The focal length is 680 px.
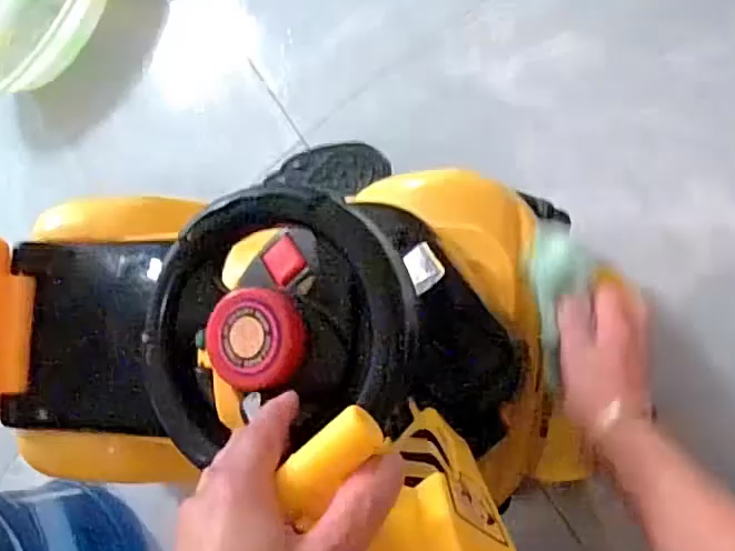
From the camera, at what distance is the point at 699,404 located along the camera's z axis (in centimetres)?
60.5

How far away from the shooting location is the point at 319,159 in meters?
0.741

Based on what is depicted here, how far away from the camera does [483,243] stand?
0.514 metres

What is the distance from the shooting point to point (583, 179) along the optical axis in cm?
70.1

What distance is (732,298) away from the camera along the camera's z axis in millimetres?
610

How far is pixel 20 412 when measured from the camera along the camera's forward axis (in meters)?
0.610

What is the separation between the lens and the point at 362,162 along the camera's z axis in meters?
0.732

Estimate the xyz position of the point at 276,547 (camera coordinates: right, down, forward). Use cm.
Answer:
(-3.6, 9.7, 23.6)

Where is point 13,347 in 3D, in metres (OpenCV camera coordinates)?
(-0.354, 0.047, 0.611)

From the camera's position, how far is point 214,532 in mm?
234

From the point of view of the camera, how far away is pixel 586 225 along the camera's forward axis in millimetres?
691
